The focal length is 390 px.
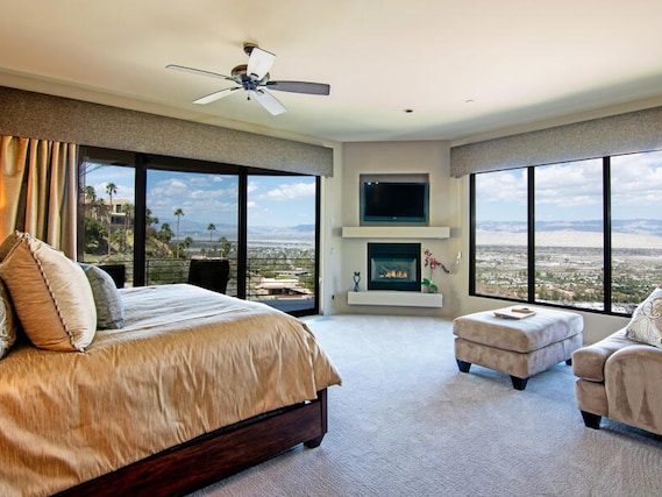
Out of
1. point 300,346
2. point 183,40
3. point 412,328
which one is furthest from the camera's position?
point 412,328

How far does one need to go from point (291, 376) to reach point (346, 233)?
379cm

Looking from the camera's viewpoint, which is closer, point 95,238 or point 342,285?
point 95,238

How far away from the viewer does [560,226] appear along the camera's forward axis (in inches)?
190

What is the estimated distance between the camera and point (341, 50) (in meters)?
3.01

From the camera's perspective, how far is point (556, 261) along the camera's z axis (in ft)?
15.9

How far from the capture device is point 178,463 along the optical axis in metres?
1.70

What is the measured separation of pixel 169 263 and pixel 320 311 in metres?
2.21

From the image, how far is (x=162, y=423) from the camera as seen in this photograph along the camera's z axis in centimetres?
163

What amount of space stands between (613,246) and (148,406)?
4824 millimetres

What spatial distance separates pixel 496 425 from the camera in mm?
2497

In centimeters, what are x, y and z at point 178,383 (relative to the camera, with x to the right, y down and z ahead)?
(-66, 58, 169)

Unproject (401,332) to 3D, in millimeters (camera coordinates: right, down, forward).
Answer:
(849, 1005, 4735)

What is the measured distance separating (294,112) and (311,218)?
1.69 m

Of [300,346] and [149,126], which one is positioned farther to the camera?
[149,126]

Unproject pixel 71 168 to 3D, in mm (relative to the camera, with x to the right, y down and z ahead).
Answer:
(-2465, -763, 3675)

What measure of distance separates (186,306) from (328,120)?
10.5 ft

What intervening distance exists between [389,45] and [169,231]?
10.2ft

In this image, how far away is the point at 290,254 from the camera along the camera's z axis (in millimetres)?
5578

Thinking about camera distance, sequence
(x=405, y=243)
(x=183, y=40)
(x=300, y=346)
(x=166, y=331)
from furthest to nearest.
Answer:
(x=405, y=243)
(x=183, y=40)
(x=300, y=346)
(x=166, y=331)

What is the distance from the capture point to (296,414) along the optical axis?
2100mm

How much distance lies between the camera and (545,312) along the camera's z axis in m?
3.66

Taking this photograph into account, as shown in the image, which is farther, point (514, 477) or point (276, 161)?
point (276, 161)
